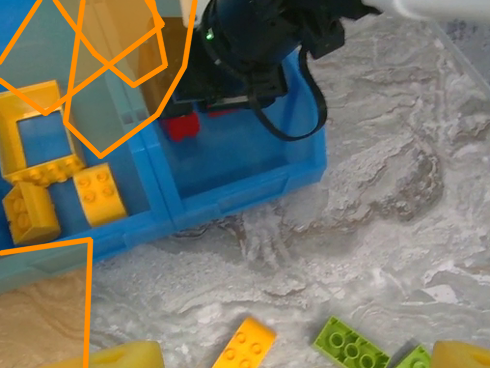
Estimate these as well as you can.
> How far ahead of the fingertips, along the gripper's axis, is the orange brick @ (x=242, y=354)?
17.0 cm
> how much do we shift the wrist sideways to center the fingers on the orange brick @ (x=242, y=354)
Left 4.4 cm
